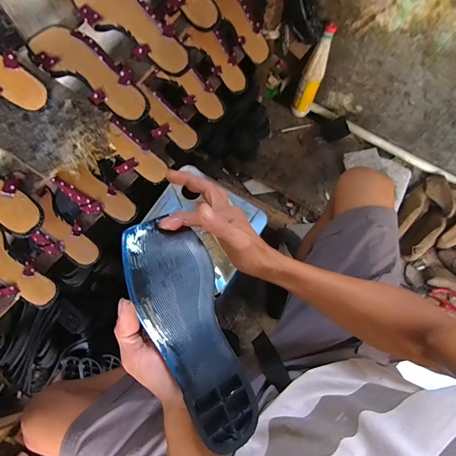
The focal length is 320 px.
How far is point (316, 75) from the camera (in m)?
0.898
